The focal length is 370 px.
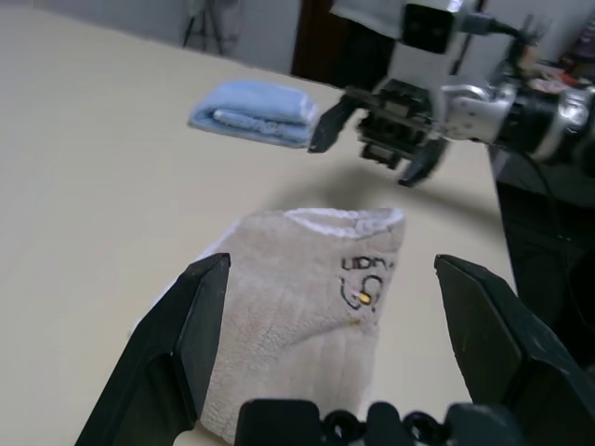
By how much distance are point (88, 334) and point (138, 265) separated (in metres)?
0.068

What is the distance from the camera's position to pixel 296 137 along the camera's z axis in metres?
0.493

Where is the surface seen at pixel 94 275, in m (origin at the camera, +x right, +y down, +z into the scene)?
(-0.154, 0.037, 0.279)

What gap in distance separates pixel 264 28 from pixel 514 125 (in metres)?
2.023

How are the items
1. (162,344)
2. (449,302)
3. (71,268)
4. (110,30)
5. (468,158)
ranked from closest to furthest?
1. (162,344)
2. (449,302)
3. (71,268)
4. (468,158)
5. (110,30)

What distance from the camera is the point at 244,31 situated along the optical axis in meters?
2.087

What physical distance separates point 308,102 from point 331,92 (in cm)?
23.6

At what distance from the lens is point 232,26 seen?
2.038m

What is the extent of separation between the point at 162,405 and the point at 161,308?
21 millimetres

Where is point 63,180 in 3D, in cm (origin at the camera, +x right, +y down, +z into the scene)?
(-23.2, -4.6, 36.4)

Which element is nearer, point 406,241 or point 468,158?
point 406,241

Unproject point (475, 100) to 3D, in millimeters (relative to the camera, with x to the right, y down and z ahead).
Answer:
(177, -125, 360)

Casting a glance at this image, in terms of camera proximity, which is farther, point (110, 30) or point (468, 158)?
point (110, 30)

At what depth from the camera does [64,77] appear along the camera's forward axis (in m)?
0.576

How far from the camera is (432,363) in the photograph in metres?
0.276

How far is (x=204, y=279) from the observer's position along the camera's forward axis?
99 millimetres

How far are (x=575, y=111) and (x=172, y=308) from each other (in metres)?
0.406

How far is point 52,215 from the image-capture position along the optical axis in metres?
0.323

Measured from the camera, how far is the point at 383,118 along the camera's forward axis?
13.26 inches

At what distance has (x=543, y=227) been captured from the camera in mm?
1852

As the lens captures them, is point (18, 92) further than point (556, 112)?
Yes

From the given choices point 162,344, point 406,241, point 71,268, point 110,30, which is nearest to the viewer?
point 162,344

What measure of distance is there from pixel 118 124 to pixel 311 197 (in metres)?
0.276
